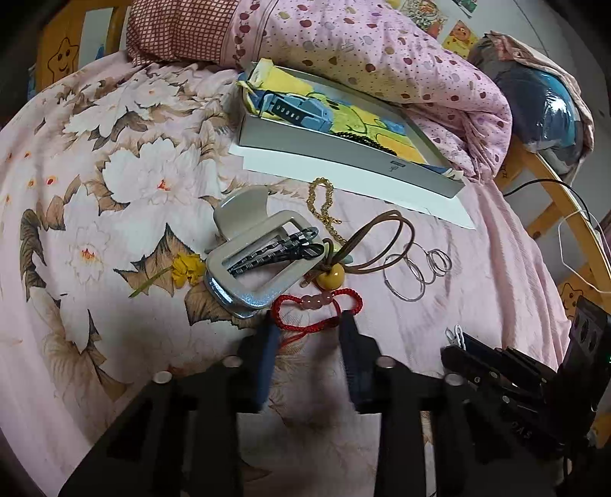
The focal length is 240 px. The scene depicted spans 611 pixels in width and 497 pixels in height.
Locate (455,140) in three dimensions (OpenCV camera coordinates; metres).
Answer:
(0.366, -0.288, 0.439)

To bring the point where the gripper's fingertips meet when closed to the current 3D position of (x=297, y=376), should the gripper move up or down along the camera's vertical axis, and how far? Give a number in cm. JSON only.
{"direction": "down", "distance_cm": 2.5}

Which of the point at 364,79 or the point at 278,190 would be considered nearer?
the point at 278,190

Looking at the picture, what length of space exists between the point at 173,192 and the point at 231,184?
0.045 meters

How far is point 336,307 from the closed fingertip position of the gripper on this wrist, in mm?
22

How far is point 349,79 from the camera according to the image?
1.124ft

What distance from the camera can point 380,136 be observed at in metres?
0.352

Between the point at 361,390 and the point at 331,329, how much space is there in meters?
0.062

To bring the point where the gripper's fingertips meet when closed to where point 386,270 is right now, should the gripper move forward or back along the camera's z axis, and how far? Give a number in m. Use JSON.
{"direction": "forward", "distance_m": 0.048}

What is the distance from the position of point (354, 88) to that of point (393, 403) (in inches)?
19.55

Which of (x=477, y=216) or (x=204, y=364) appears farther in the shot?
(x=477, y=216)

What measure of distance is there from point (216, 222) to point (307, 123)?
0.178m

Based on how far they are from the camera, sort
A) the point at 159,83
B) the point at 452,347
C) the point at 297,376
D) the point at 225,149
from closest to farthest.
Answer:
1. the point at 297,376
2. the point at 452,347
3. the point at 225,149
4. the point at 159,83

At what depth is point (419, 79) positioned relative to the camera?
303 millimetres

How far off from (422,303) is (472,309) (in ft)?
0.277

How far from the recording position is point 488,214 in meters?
0.352

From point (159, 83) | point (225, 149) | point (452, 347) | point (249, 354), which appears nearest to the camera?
point (249, 354)

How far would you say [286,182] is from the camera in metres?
0.192

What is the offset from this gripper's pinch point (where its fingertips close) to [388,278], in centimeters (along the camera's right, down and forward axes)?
(6.4, -1.9, 4.4)

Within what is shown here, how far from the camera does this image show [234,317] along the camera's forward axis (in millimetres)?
112

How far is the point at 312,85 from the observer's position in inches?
13.93

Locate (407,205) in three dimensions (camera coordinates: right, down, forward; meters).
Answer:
(0.118, -0.061, 0.253)

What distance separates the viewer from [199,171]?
0.516 ft

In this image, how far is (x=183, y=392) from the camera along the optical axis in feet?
0.202

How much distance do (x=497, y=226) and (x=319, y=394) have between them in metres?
0.420

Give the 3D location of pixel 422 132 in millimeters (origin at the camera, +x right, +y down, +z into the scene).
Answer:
(238, -259, 391)
